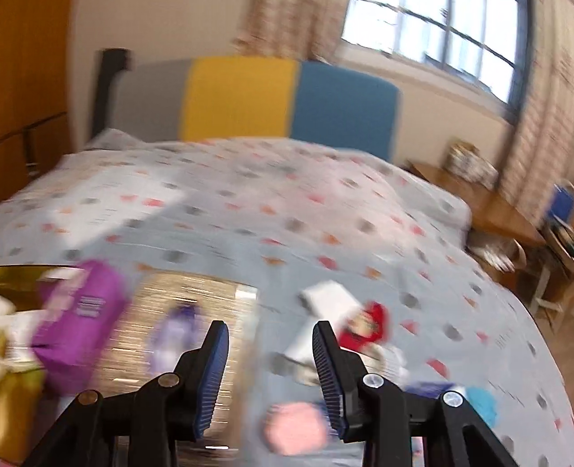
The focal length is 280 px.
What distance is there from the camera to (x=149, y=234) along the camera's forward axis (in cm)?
46.3

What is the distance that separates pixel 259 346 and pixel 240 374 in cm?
13.3

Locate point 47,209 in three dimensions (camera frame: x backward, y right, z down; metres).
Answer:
(-0.460, -0.553, -0.071)

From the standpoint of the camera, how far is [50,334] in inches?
5.12

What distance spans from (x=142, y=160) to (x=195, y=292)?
2.036 ft

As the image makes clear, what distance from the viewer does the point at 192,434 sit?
55 mm

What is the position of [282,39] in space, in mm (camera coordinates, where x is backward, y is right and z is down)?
(-910, -6, -786)

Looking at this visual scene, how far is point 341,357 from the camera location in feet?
0.278

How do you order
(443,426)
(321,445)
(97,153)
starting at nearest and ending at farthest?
(443,426) < (321,445) < (97,153)

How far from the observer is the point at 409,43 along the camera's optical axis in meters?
1.017

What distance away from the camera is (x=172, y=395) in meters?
0.063

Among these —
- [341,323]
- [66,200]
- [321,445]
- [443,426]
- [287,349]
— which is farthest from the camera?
[66,200]

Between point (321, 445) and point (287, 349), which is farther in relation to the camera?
point (287, 349)

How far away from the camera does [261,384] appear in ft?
0.877

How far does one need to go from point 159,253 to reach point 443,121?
130.5 centimetres

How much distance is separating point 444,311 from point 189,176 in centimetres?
65.7

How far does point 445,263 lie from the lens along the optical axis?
0.528m

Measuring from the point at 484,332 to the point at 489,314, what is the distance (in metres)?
0.061

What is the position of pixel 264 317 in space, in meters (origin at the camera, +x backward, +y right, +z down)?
(-0.350, -0.029, 0.111)

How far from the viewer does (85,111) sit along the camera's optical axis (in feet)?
3.694

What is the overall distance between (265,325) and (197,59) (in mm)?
993

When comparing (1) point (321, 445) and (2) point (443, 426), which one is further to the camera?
(1) point (321, 445)

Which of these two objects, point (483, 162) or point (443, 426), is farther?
point (483, 162)
